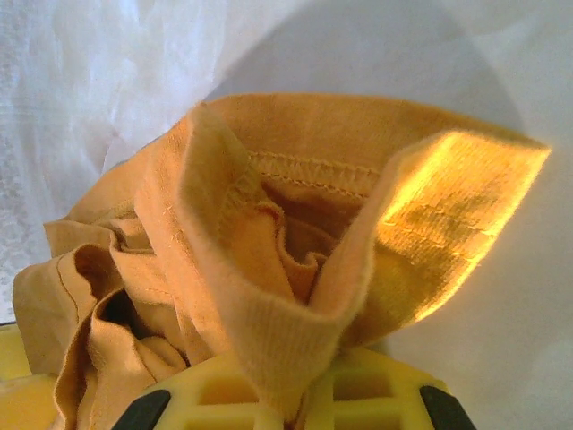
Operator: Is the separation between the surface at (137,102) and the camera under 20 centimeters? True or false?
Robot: true
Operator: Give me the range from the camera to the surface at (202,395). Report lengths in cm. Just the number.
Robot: 7
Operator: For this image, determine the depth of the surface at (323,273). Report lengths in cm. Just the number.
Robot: 7
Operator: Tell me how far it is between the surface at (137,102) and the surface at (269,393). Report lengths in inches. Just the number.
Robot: 5
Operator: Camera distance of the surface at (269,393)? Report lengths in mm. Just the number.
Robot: 61
